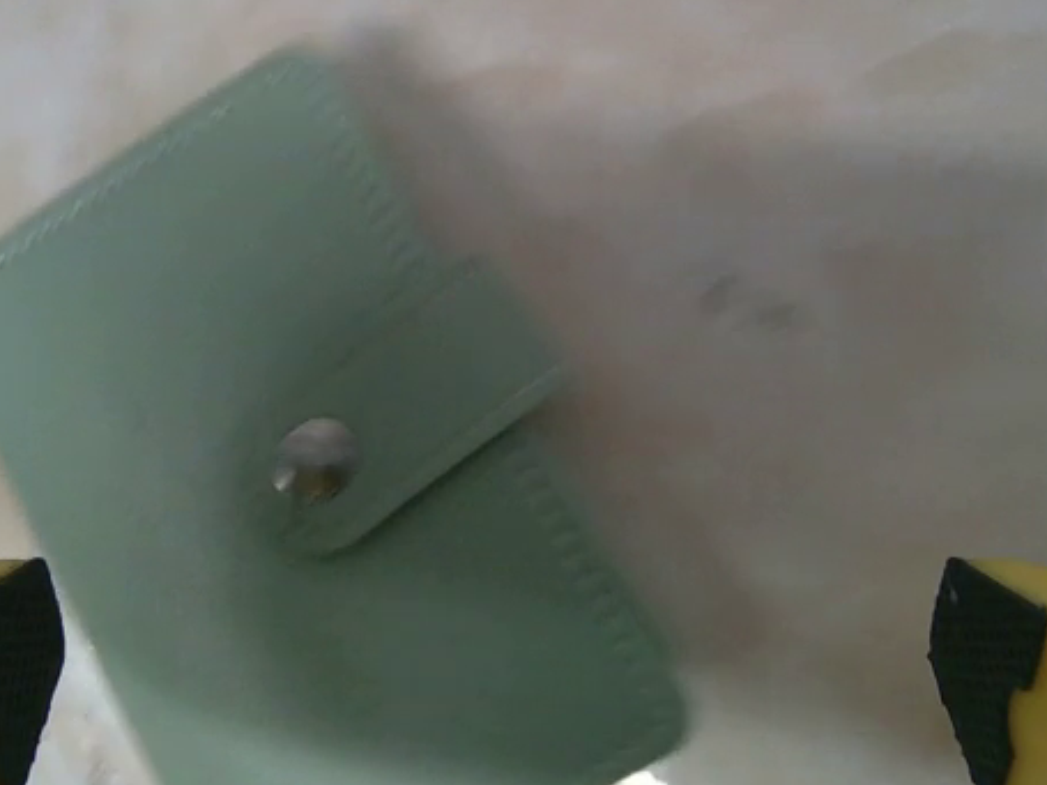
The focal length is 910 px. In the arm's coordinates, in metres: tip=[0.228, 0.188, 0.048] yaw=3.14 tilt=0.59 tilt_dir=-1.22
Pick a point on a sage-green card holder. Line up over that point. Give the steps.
Sage-green card holder: at (357, 608)
Where the gripper would land: (539, 556)
Offset right in the image ≈ -0.024 m
Offset up in the image ≈ -0.007 m
Image right, in the arm's axes = (cos(yaw), sin(yaw)) = (cos(3.14), sin(3.14)) = (-1.000, 0.002)
Image up, in the arm's axes = (-sin(yaw), cos(yaw)) = (-0.002, -1.000)
Move = offset right × image right + offset up × image up = -0.024 × (-1.000, 0.002) + (-0.007) × (-0.002, -1.000) = (0.024, 0.007) m
New position = tip + move = (0.228, 0.188) + (0.024, 0.007) = (0.252, 0.195) m
Distance to move = √(0.024² + 0.007²) = 0.025 m
Lined up already (within 0.02 m)? 0.025 ≥ 0.02, so no
